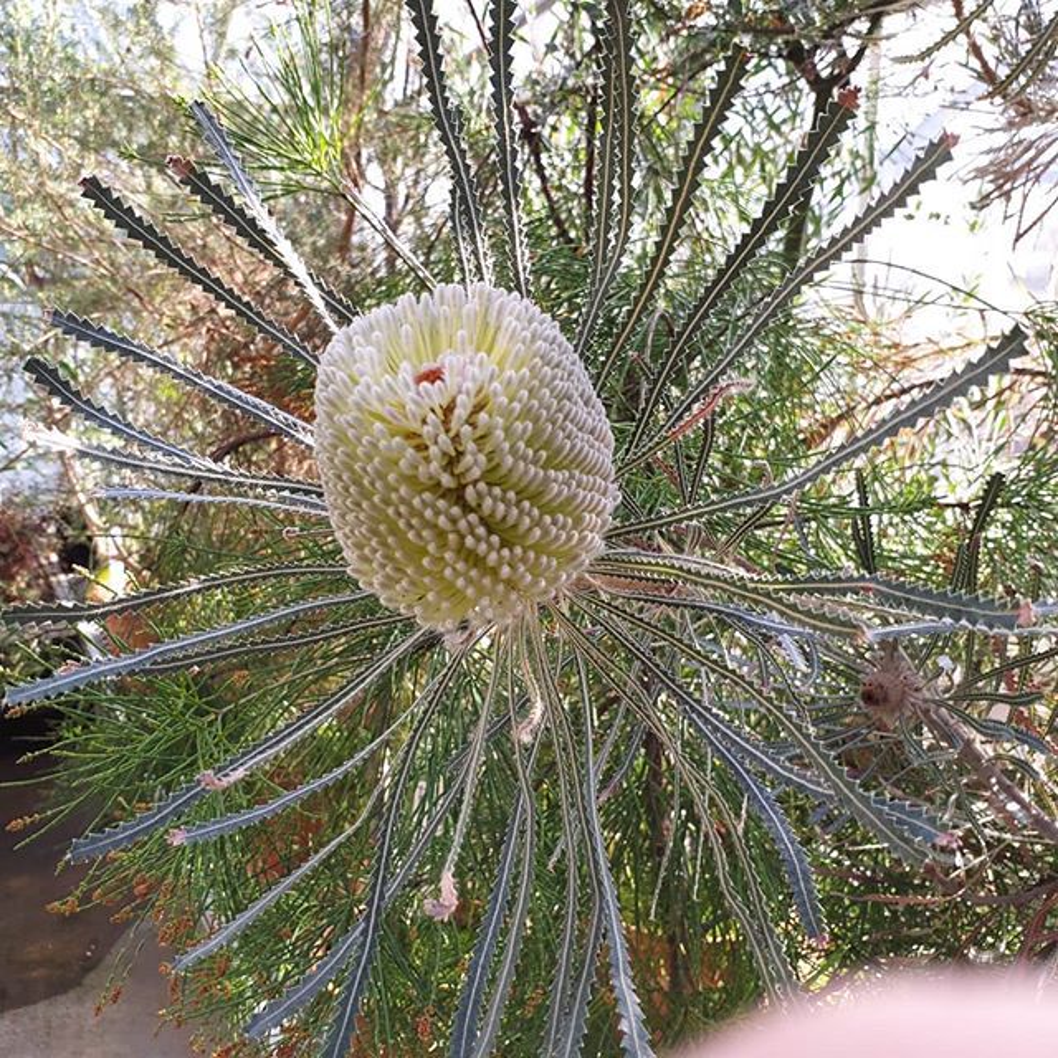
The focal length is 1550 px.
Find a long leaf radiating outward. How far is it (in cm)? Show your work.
Location: (819, 590)
Edge pixels: (597, 561), (1020, 620)
Size in the image = sqrt((1020 - 597)^2 + (620 - 561)^2) = 427 px
True size: about 12.0 cm
Depth = focal length * true size / size in the image = 1550 * 12.0 / 427 = 43.6 cm
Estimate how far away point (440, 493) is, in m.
0.43
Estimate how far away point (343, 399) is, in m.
0.43
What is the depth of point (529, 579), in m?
0.44
